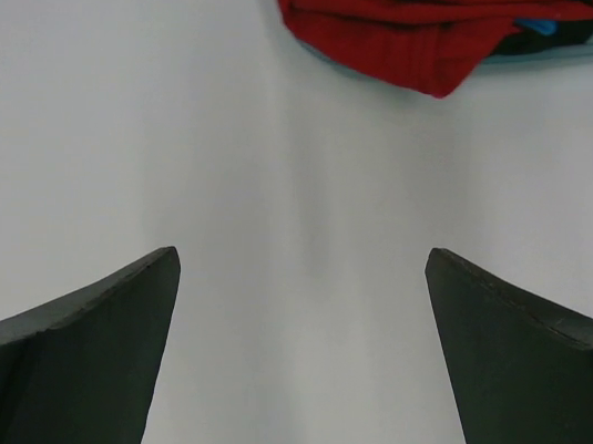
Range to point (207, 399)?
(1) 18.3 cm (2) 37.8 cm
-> 2
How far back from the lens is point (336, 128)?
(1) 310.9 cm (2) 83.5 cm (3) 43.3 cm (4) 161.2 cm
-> 3
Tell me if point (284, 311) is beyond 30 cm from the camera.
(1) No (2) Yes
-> 2
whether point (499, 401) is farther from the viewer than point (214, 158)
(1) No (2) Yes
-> 1
